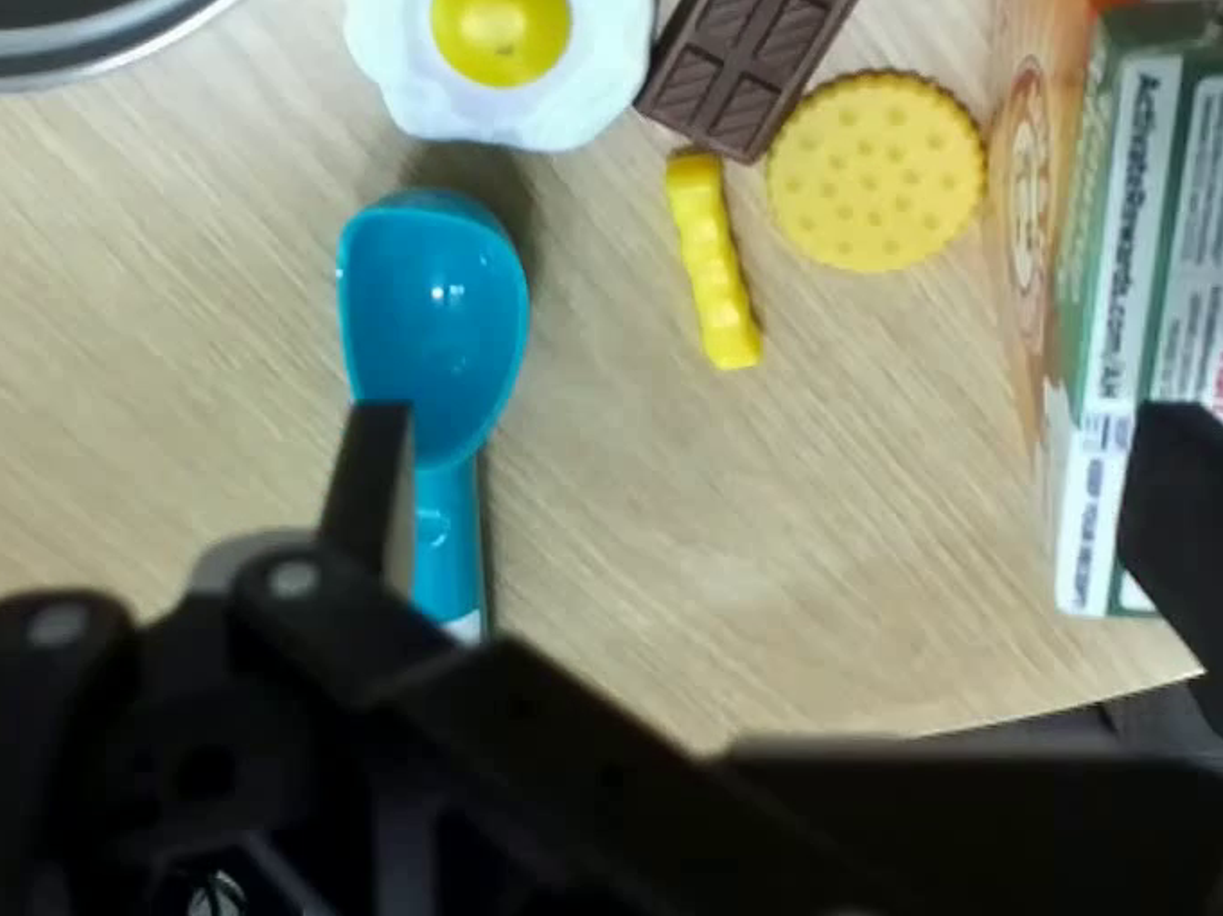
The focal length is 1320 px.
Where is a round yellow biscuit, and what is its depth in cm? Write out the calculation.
Location: (879, 157)
Opposite edges: (875, 74), (875, 272)
Size in the image = 272 - 74 = 198 px
Actual size: about 4.6 cm
Distance = focal length * actual size / size in the image = 1320 * 4.6 / 198 = 30.7 cm
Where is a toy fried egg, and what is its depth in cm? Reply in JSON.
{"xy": [496, 26], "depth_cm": 28.4}
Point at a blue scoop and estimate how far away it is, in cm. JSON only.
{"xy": [431, 273], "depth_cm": 31.0}
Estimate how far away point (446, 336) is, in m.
0.316
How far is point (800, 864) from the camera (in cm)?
7.5
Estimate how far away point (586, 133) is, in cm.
29.7
